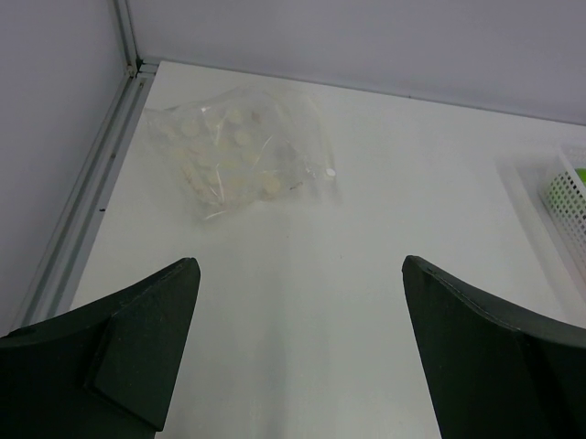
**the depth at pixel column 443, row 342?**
The image puts pixel column 443, row 342 at a depth of 11 cm.

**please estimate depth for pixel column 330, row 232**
The camera's distance to pixel column 330, row 232 comes out to 56 cm.

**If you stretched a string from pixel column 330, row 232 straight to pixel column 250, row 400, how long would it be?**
The segment joining pixel column 330, row 232 and pixel column 250, row 400 has a length of 26 cm.

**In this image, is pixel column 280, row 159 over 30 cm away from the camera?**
yep

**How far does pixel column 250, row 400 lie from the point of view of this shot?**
In this image, the depth of pixel column 250, row 400 is roughly 41 cm.

